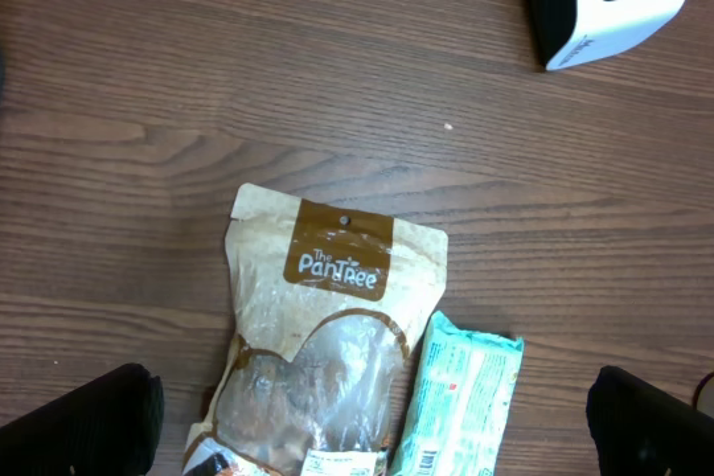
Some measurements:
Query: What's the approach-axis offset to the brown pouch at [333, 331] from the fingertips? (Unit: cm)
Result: About 15.8 centimeters.
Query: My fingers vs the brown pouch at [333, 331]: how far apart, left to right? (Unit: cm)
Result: Maybe 1.9 centimeters to the left.
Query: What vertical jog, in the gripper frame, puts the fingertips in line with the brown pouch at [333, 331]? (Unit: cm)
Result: Move 10.7 centimeters down.
